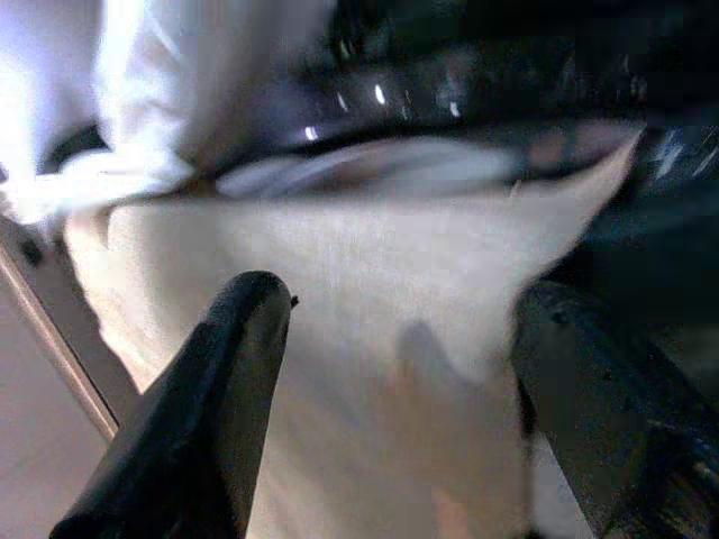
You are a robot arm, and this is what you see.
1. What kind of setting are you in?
Unclear, apparently indoors
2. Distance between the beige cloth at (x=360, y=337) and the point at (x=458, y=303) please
approximately 33 mm
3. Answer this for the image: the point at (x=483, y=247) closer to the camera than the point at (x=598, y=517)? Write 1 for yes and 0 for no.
0
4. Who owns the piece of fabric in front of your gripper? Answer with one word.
Unknown
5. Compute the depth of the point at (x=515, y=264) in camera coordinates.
approximately 120 mm
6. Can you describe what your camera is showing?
A blurry close-up shows two dark gripper fingers in front of a large beige cloth, with whitish material at the upper left and dark, shiny material behind it.
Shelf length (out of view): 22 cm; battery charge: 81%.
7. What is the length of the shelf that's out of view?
The shelf is 22 cm long.
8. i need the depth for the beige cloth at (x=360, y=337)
approximately 135 mm
